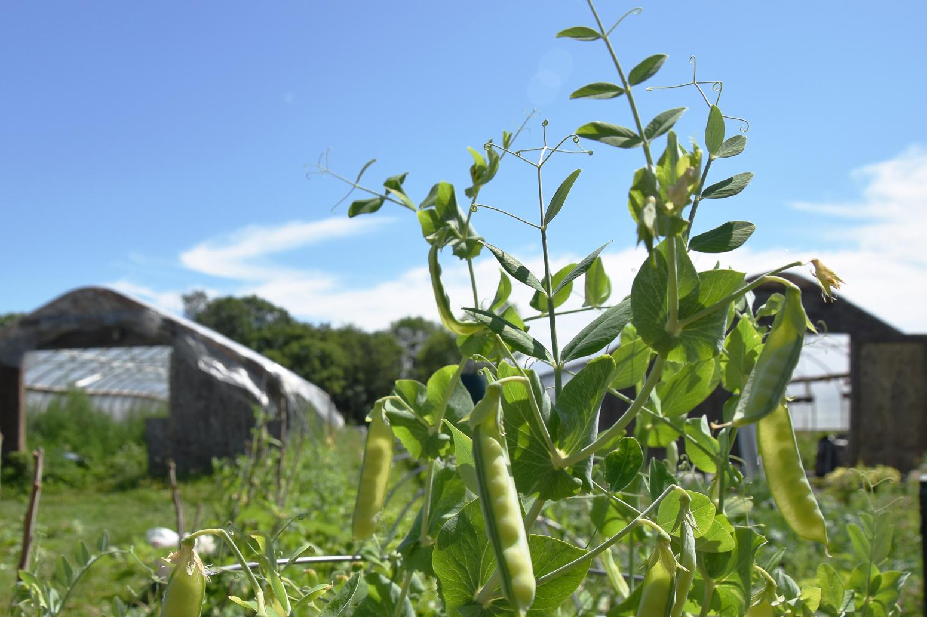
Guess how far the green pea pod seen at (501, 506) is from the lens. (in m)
0.313 meters
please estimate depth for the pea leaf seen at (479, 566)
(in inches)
12.7 inches
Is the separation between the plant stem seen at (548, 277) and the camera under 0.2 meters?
No
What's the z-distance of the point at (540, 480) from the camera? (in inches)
12.9 inches
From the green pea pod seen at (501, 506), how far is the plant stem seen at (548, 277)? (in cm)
8.3 centimeters
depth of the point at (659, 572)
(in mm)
319 millimeters
